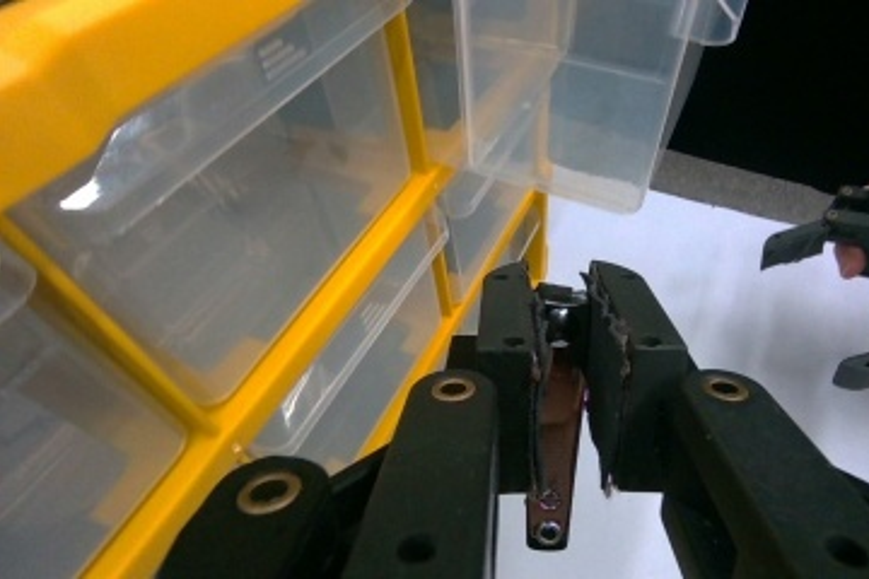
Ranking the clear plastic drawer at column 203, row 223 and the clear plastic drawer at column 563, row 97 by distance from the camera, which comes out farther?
The clear plastic drawer at column 563, row 97
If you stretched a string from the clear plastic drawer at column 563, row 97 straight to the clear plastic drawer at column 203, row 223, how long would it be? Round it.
Roughly 4 in
